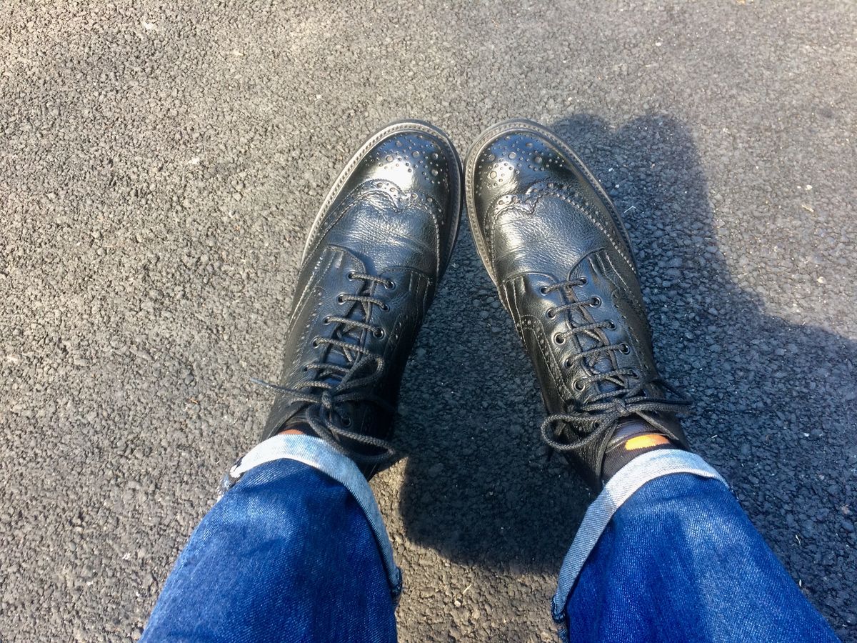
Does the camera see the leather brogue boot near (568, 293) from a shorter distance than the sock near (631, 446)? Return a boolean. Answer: False
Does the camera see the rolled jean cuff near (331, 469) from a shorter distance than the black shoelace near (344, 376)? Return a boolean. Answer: True
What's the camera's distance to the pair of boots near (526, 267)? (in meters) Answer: 0.526 meters.
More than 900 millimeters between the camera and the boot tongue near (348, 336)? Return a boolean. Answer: False
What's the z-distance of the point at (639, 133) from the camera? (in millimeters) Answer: 580 millimeters.
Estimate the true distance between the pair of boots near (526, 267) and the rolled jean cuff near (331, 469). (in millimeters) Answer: 220 millimeters.
